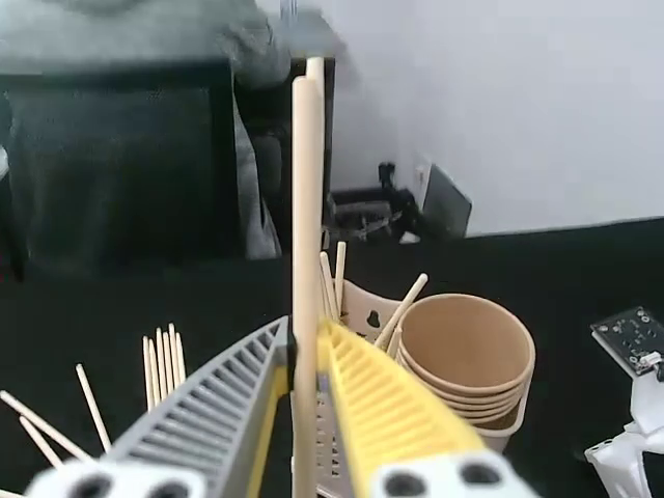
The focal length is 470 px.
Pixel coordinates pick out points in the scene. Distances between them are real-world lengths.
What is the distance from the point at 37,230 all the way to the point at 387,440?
0.787m

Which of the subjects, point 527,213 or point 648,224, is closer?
point 648,224

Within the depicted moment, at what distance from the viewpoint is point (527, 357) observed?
0.878 feet

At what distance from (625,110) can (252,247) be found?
0.703m

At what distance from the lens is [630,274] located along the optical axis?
614mm

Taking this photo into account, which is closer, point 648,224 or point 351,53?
point 648,224

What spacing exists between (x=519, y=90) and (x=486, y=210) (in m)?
0.323

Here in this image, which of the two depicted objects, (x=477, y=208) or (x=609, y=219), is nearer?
(x=609, y=219)

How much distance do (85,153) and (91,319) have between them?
0.260 metres

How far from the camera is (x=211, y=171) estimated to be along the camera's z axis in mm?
714

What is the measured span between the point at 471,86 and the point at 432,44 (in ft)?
0.826

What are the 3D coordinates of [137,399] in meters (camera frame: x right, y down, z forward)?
(-0.171, 0.146, 0.441)

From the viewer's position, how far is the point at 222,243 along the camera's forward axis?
79.4 cm

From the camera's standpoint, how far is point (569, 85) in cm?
92.9

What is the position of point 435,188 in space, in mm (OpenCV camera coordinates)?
(372, -178, 1534)

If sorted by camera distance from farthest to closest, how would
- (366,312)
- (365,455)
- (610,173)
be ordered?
(610,173) > (366,312) > (365,455)

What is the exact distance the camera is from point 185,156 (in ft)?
2.262

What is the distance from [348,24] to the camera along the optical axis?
158.1cm

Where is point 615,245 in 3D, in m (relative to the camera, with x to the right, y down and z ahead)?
(0.414, 0.003, 0.665)

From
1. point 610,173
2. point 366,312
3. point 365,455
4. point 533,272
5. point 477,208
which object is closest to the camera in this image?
point 365,455

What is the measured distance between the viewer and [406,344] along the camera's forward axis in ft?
0.979

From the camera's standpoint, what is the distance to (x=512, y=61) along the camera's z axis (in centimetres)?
108.3

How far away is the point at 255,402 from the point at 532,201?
1119 millimetres
